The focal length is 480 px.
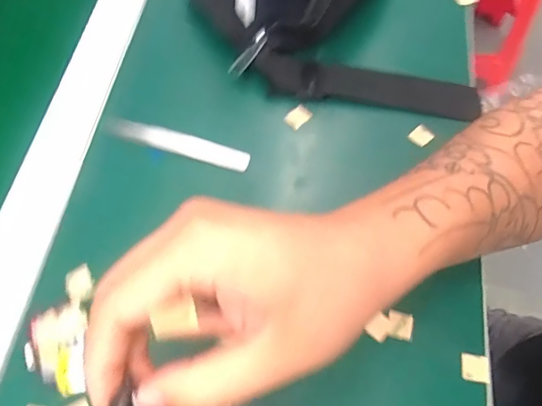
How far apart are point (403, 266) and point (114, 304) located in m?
0.12

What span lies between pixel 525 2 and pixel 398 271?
120.3 centimetres

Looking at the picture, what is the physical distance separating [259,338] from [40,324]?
17.9 centimetres

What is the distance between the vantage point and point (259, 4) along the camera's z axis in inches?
15.19

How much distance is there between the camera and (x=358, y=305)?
206 mm

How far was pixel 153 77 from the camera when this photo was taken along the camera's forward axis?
52.2 centimetres

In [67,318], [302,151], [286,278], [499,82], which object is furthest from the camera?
[499,82]

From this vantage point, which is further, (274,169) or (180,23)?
(180,23)

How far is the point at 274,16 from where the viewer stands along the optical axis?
392 mm

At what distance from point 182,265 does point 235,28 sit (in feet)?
0.91

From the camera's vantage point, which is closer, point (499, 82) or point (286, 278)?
point (286, 278)

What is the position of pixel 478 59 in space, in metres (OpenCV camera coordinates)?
(0.548, -0.377, 1.254)

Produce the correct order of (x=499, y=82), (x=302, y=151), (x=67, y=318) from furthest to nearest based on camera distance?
(x=499, y=82), (x=302, y=151), (x=67, y=318)

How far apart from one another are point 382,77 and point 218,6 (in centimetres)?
14.6

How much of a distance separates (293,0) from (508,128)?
0.641 ft

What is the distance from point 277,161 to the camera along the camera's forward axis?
1.272 feet

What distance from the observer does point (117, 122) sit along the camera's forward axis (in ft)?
1.22

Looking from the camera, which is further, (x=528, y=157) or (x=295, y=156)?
(x=295, y=156)

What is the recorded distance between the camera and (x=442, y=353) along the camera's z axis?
0.30 metres

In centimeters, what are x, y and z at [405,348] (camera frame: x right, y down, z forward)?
(8.7, 9.4, 30.9)

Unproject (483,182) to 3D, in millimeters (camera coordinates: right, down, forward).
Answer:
(113, -11, 253)

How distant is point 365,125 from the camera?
1.269 ft

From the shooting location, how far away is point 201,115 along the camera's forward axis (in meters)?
0.45
